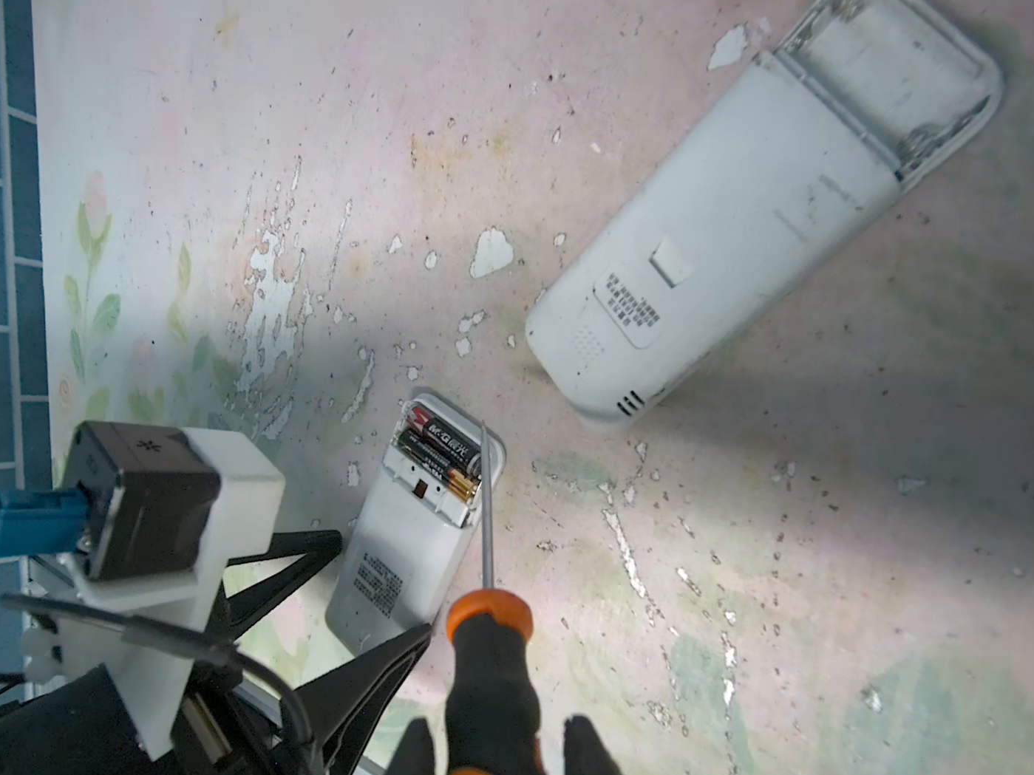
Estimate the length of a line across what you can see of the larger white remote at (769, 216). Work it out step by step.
True size ≈ 5.4 cm
Edges: (694, 127), (814, 269)
Size in the image = sqrt((814 - 694)^2 + (269 - 127)^2) = 186 px
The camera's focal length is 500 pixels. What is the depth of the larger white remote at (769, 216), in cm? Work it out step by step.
Distance = focal length * true size / size in the image = 500 * 5.4 / 186 = 14.5 cm
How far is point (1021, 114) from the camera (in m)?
0.127
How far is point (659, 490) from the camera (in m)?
0.182
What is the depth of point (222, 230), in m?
0.307
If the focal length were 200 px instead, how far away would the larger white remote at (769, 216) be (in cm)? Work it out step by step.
Distance = focal length * true size / size in the image = 200 * 5.4 / 186 = 5.8 cm
